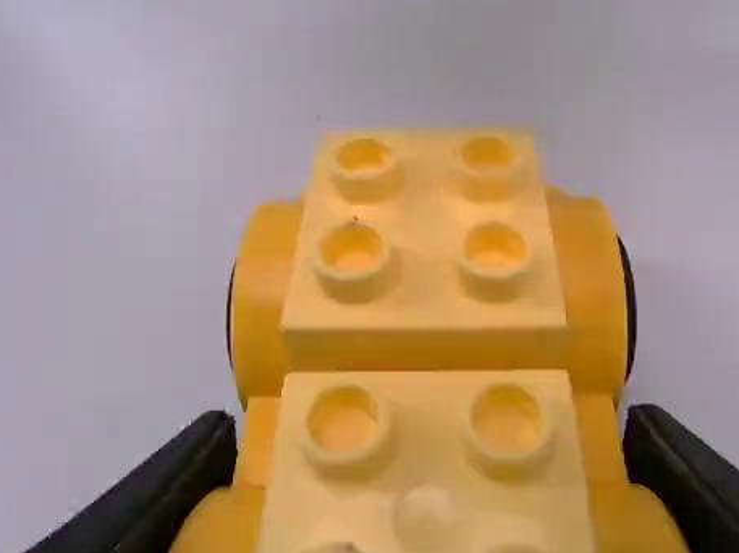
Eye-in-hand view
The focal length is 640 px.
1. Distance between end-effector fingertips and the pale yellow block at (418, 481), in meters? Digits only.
0.033
